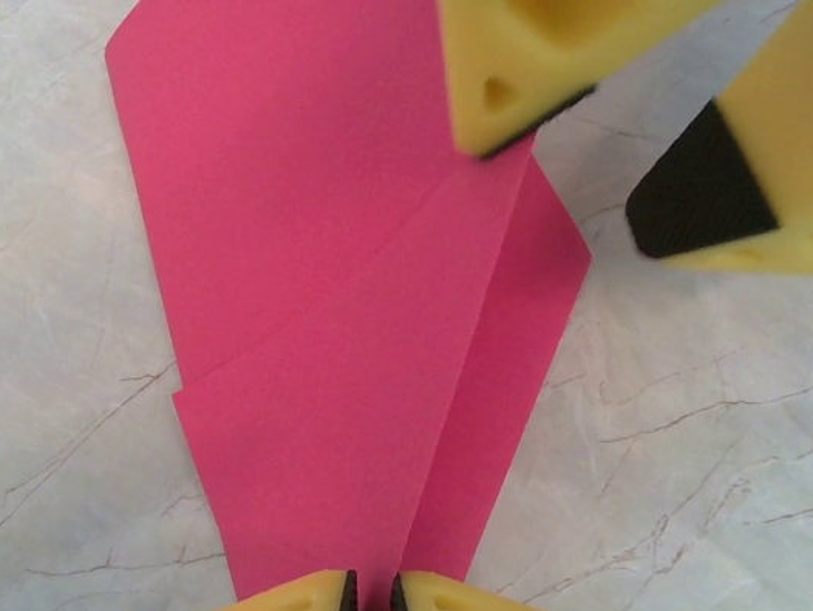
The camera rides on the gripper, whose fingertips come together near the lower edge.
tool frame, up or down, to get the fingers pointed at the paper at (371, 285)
up
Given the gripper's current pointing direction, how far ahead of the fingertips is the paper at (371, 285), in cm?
5 centimeters
